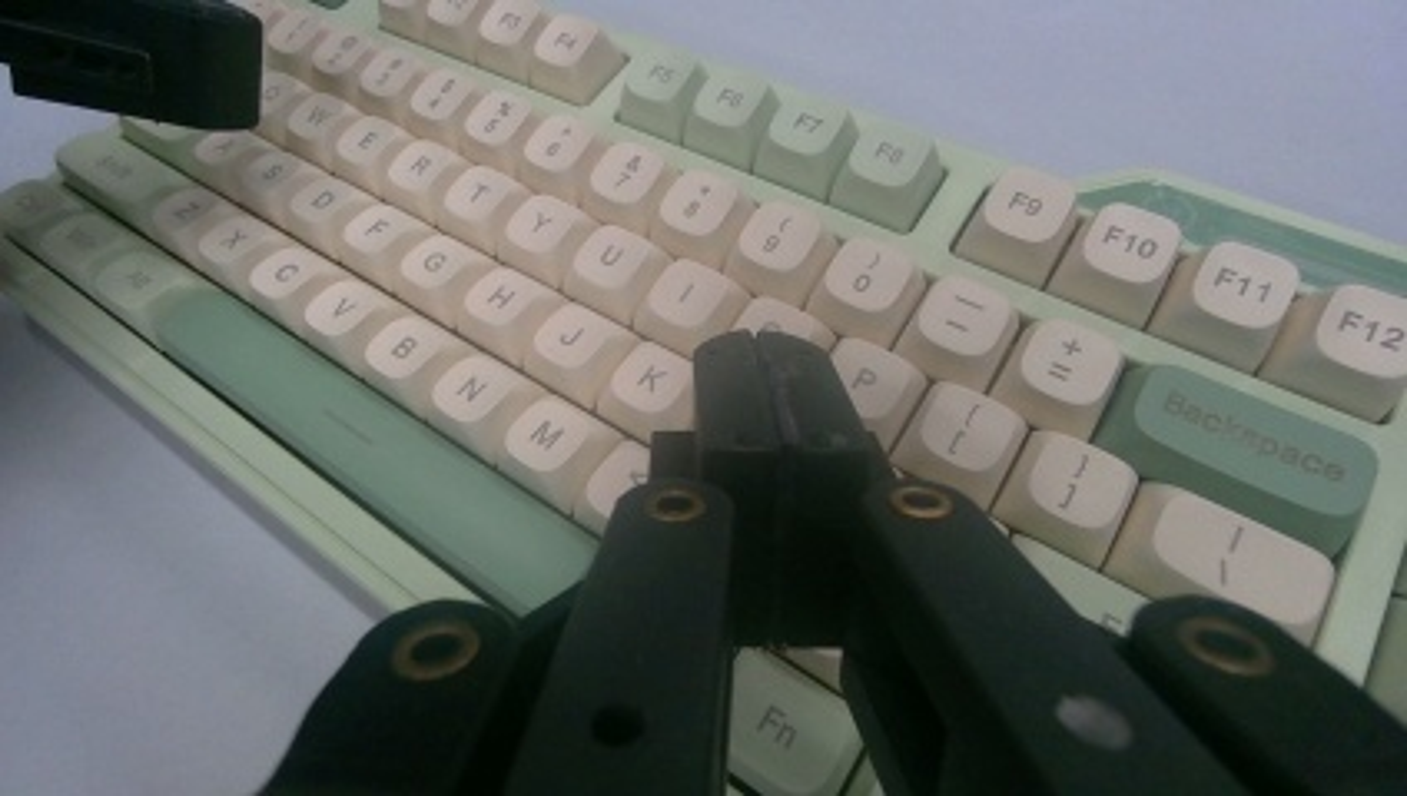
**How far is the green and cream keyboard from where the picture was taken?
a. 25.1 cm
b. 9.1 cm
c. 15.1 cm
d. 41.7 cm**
c. 15.1 cm

